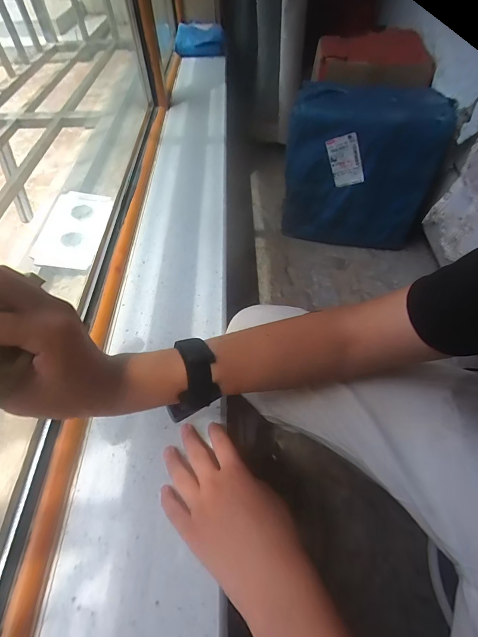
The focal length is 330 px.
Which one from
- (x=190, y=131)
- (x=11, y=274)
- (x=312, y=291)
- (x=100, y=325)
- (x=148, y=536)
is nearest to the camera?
(x=11, y=274)

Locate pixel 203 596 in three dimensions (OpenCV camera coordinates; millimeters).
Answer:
(-31, 241, 288)

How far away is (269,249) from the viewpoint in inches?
41.34

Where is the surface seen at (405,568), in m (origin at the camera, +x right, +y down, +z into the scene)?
(0.279, 0.420, 0.558)

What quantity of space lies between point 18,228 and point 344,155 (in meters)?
1.579

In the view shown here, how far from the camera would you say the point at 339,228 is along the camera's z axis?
1011 mm

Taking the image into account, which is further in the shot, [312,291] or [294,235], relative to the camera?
[294,235]

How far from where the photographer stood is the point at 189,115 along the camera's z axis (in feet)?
2.724

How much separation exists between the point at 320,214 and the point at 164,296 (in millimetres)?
671

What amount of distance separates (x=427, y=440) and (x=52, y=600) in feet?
1.215

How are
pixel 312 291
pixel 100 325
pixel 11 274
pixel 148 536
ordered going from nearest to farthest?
pixel 11 274 < pixel 148 536 < pixel 100 325 < pixel 312 291

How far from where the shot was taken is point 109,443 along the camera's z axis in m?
0.360

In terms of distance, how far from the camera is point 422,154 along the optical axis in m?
0.799

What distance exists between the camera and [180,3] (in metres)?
1.170

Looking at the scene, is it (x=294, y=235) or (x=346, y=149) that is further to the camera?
(x=294, y=235)

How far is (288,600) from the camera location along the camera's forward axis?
21.0 centimetres

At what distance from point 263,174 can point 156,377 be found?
48.26 inches

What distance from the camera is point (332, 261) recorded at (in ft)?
3.292

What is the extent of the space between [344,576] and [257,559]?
0.463m

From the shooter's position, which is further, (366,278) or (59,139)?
(59,139)

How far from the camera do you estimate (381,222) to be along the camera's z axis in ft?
3.183

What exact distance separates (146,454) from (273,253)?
80.3 centimetres

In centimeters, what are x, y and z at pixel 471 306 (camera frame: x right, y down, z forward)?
(17.9, -0.9, 25.7)
